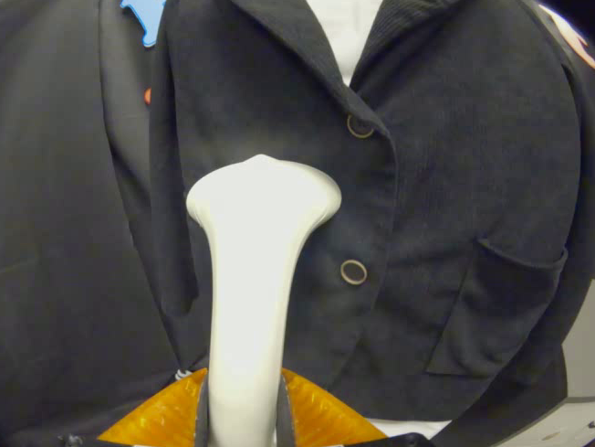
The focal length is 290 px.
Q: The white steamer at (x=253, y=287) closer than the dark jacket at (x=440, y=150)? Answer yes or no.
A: yes
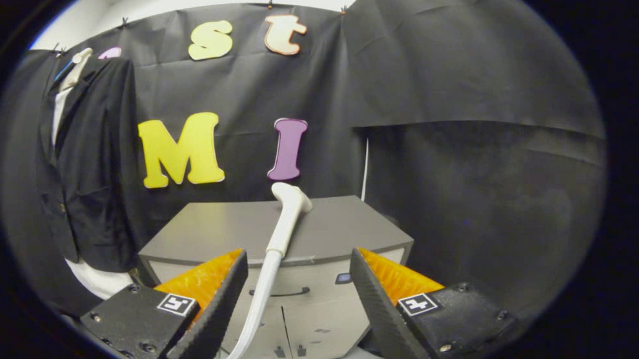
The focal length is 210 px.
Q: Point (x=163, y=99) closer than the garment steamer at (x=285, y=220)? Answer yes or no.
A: no
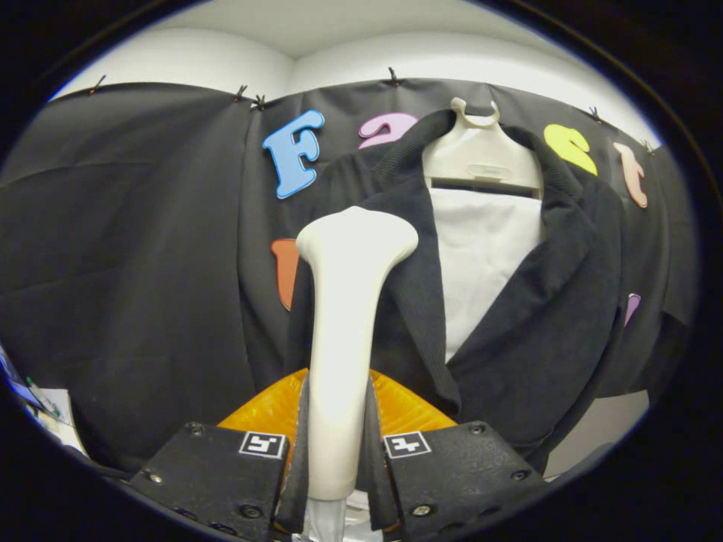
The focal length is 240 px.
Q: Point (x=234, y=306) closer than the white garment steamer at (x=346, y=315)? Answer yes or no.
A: no
